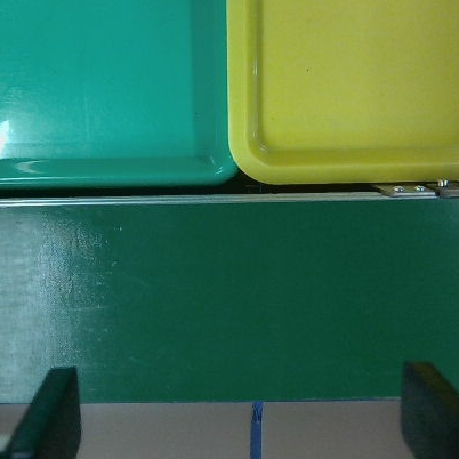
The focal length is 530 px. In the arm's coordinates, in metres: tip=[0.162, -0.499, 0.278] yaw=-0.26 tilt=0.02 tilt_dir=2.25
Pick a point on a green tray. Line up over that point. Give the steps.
Green tray: pixel (66, 30)
Spot straight below the gripper: (219, 236)
Error right in the image ~ -0.115 m
Error up in the image ~ 0.155 m
Image right, in the arm's axes = (cos(yaw), sin(yaw)) = (cos(-0.26), sin(-0.26)) = (0.966, -0.257)
Image up, in the arm's axes = (-sin(yaw), cos(yaw)) = (0.257, 0.966)
Move = error right * image right + error up * image up = -0.115 * (0.966, -0.257) + 0.155 * (0.257, 0.966) = (-0.071, 0.179) m
New position = tip + move = (0.162, -0.499) + (-0.071, 0.179) = (0.091, -0.320) m
Length of the move = sqrt((-0.071)**2 + 0.179**2) = 0.193 m
Already lined up (within 0.02 m)? 0.193 >= 0.02, so no
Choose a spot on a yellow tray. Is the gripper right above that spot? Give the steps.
Yellow tray: pixel (394, 35)
Spot straight below the gripper: (219, 236)
Error right in the image ~ 0.141 m
Error up in the image ~ 0.143 m
Image right, in the arm's axes = (cos(yaw), sin(yaw)) = (cos(-0.26), sin(-0.26)) = (0.966, -0.257)
Image up, in the arm's axes = (-sin(yaw), cos(yaw)) = (0.257, 0.966)
Move = error right * image right + error up * image up = 0.141 * (0.966, -0.257) + 0.143 * (0.257, 0.966) = (0.173, 0.102) m
New position = tip + move = (0.162, -0.499) + (0.173, 0.102) = (0.335, -0.397) m
Length of the move = sqrt(0.173**2 + 0.102**2) = 0.201 m
Lined up (within 0.02 m)? 0.201 >= 0.02, so no
